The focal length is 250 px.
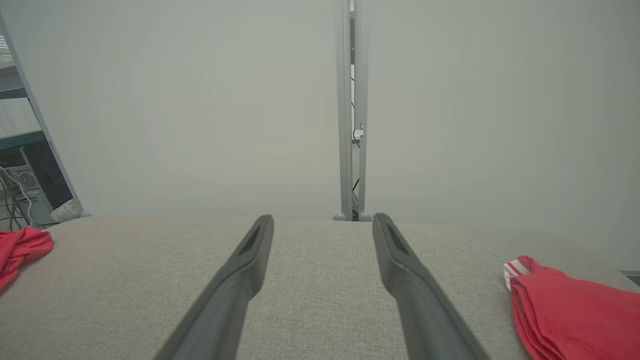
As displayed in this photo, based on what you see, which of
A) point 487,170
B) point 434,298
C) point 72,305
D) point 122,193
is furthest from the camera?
point 122,193

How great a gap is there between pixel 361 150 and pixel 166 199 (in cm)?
66.0

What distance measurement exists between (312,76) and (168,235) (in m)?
0.476

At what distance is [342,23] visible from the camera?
55.7cm

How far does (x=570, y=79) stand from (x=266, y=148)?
0.737 m

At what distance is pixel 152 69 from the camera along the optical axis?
2.151 ft

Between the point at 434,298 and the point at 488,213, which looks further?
the point at 488,213

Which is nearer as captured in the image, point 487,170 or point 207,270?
point 207,270

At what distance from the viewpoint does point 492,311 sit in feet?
0.788

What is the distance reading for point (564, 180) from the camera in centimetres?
59.9

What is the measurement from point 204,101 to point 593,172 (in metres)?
1.013

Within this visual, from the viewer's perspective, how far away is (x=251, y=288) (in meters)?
0.079

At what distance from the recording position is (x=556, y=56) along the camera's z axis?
1.661 ft

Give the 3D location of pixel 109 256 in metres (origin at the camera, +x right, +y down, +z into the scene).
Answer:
(-0.320, 0.087, 0.365)

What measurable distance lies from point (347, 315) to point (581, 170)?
72.6 centimetres

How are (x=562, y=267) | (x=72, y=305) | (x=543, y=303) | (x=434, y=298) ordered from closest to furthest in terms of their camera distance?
(x=434, y=298) < (x=543, y=303) < (x=72, y=305) < (x=562, y=267)

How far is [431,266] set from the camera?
1.017 ft

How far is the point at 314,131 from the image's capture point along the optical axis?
659 millimetres

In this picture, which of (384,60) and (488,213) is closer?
(384,60)

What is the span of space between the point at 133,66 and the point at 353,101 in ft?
1.996

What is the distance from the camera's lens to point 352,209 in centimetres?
75.2

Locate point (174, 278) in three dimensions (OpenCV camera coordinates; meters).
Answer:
(-0.184, 0.099, 0.308)

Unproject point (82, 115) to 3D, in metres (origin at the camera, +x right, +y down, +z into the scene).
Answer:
(-0.744, -0.262, 0.744)
